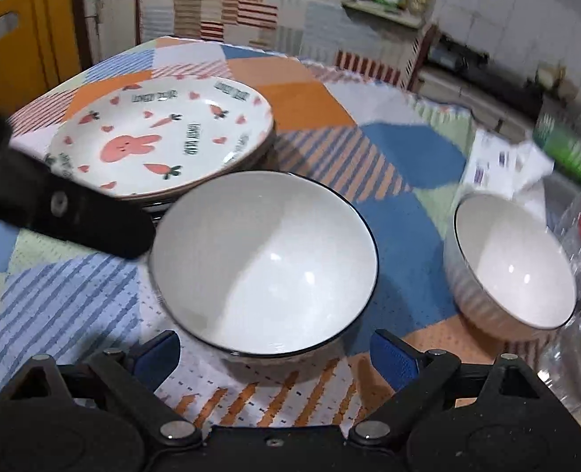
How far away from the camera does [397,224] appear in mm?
273

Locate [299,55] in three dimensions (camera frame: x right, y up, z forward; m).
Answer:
(0.042, 0.726, 1.186)

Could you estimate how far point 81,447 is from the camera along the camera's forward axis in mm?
41

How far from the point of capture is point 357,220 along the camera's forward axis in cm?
18.3

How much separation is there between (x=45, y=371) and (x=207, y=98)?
30.8 cm

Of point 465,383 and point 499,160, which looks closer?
point 465,383

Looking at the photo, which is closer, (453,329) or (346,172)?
(453,329)

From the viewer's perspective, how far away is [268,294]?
0.639 feet

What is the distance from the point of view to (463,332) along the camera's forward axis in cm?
21.1

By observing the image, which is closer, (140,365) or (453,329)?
(140,365)

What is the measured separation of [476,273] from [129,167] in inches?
11.55

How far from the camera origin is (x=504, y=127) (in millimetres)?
994

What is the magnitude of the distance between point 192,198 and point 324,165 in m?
0.165

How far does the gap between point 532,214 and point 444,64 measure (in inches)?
42.17

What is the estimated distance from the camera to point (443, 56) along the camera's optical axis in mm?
1005

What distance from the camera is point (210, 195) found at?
193 millimetres

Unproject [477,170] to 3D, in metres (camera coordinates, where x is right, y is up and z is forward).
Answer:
(0.170, 0.062, 0.262)
